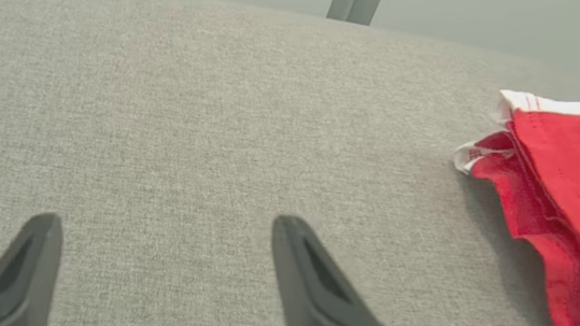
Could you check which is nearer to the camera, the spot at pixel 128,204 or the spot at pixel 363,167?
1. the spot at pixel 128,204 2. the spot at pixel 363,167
1.
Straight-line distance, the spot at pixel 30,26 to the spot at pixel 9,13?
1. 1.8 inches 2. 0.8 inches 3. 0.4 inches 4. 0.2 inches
2.
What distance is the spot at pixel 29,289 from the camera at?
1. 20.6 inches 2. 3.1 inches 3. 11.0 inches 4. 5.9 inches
2.
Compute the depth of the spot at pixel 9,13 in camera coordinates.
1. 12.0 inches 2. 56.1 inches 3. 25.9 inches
1.
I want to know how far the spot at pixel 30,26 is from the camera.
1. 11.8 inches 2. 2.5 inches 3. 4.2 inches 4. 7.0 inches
1.
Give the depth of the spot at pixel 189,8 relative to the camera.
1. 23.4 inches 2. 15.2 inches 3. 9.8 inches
2.
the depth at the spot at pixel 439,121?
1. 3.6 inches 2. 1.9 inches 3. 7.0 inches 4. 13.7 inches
4.
